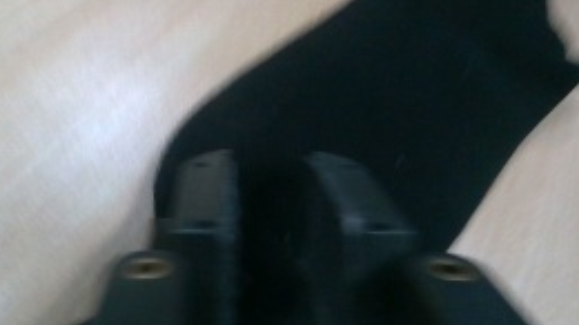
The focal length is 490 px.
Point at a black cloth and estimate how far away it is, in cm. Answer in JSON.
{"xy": [413, 87], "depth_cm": 16.2}
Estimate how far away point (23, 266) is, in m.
0.109
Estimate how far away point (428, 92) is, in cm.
16.3
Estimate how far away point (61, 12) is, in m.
0.150
